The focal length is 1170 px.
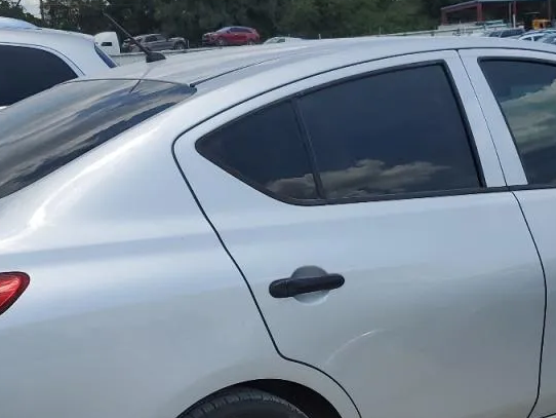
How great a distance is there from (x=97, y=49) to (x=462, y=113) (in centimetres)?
373

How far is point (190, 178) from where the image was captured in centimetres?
339

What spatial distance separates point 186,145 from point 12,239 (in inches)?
24.4

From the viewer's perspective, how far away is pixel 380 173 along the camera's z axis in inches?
149

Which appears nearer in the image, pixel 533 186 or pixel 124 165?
pixel 124 165

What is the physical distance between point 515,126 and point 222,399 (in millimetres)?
1581

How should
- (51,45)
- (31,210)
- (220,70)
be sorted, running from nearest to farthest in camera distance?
(31,210)
(220,70)
(51,45)

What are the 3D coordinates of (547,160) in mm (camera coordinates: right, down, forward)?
(962, -171, 4204)

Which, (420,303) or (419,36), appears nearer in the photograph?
(420,303)

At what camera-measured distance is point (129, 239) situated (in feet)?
10.5

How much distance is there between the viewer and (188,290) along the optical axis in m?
3.20

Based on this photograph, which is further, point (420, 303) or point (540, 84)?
point (540, 84)

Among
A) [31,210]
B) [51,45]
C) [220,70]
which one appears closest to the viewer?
[31,210]

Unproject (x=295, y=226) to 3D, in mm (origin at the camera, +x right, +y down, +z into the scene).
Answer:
(53, 52, 3486)

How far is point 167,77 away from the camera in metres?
3.92

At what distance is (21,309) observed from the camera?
9.69ft

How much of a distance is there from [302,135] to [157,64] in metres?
0.87

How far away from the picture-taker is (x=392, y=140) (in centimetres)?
386

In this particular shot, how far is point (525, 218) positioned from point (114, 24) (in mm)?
3318

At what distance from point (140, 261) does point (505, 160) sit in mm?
1492

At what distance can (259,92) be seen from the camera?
364 centimetres

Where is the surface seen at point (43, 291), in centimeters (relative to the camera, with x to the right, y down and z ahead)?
(-60, 21, 300)

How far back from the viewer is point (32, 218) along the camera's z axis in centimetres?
315
